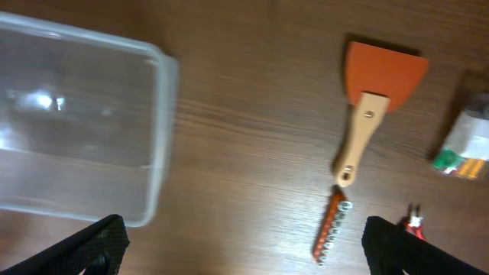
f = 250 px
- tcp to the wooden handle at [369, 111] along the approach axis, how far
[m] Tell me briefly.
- 0.226 metres along the approach axis.
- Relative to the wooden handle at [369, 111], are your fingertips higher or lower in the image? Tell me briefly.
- The fingertips are lower in the image.
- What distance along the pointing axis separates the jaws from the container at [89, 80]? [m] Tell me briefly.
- It's 0.240 metres.
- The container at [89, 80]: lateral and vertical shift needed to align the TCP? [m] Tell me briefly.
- 0.196 metres left and 0.006 metres up, then it's aligned.
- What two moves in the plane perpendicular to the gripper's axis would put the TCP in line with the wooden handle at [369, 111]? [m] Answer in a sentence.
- It's 0.159 metres right and 0.029 metres down in the gripper's frame.
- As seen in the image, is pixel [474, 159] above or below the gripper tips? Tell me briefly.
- In the image, pixel [474, 159] is above the gripper tips.
